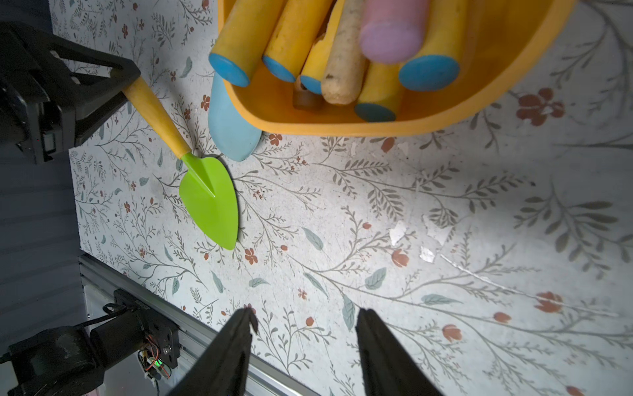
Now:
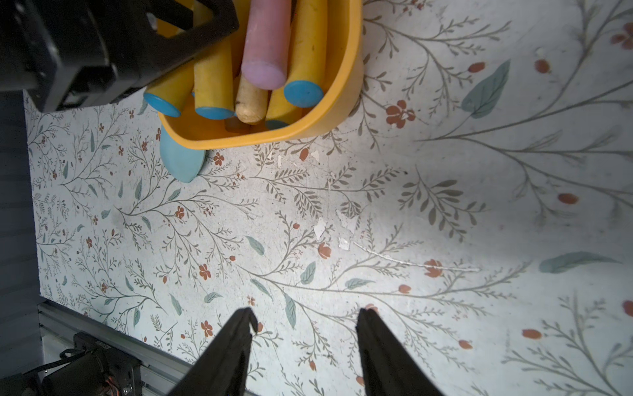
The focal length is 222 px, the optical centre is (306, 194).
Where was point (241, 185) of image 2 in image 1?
[301, 171]
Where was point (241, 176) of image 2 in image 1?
[302, 161]
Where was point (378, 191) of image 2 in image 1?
[486, 201]
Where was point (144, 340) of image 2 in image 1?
[183, 308]
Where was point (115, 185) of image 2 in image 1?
[154, 153]
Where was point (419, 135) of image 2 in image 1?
[564, 138]
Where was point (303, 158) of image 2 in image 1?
[385, 149]
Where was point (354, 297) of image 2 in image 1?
[431, 313]
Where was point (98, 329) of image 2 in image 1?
[137, 290]
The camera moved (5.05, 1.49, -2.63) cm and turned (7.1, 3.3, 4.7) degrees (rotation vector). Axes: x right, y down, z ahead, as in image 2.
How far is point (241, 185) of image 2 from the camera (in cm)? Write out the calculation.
Match in image 1: (301, 171)
Lens distortion: small
Without the rotation = (301, 171) rotated by (-7.1, -3.3, -4.7) degrees = (287, 200)
Parallax in x = 287 - 241 = 46 px
Pixels from centre = 287 - 306 = -19 px
Depth = (focal length × move right - pixels from centre × move ahead) / parallax = (222 × 5.05 - (-19) × (-2.63)) / 46 = (1121.1 - 49.97) / 46 = 1071.13 / 46 = 23.3 cm
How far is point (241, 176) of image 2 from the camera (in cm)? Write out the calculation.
Match in image 1: (302, 161)
Lens distortion: small
Without the rotation = (302, 161) rotated by (-7.1, -3.3, -4.7) degrees = (288, 190)
Parallax in x = 288 - 241 = 47 px
Pixels from centre = 288 - 306 = -18 px
Depth = (focal length × move right - pixels from centre × move ahead) / parallax = (222 × 5.05 - (-18) × (-2.63)) / 47 = (1121.1 - 47.34) / 47 = 1073.76 / 47 = 22.8 cm
